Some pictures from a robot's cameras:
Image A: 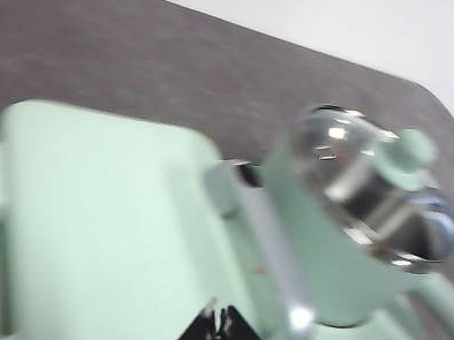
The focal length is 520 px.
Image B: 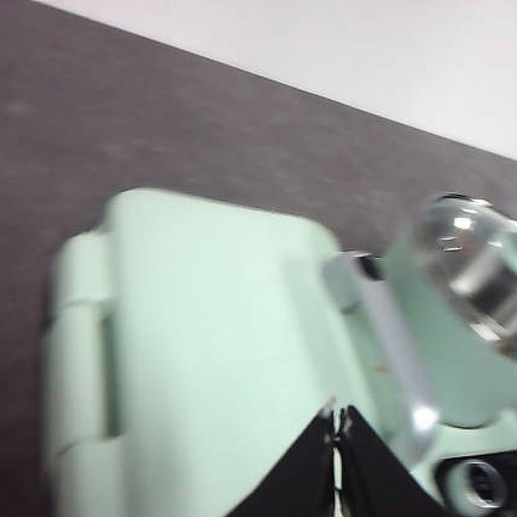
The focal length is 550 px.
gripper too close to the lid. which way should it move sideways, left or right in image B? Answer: left
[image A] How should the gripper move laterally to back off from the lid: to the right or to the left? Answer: left
